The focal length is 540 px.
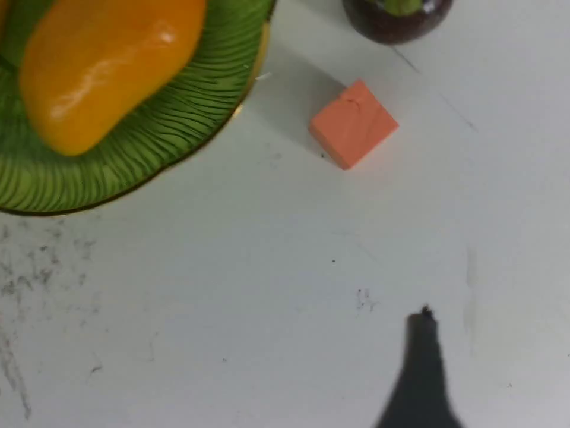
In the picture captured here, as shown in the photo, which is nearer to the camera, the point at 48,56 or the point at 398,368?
the point at 48,56

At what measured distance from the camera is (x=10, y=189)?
0.31 meters

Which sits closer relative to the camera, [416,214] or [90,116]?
[90,116]

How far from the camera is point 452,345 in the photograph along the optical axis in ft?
1.05

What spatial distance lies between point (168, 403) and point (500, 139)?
10.07 inches

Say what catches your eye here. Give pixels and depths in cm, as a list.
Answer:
- orange cube (352,124): 28.9 cm

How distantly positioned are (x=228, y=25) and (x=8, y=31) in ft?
0.41

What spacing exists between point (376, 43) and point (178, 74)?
0.12 meters

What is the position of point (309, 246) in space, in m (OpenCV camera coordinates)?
(0.014, 0.020, 0.324)

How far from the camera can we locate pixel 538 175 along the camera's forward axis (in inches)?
12.63

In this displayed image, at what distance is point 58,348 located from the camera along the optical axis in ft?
1.08

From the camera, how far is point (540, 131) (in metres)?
0.32

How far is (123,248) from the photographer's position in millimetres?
327

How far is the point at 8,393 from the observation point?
1.080 feet

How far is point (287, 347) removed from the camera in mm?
324

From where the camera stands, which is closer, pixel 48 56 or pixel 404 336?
pixel 48 56

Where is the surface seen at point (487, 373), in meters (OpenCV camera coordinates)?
(0.123, 0.098, 0.320)

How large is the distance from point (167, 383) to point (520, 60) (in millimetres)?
289
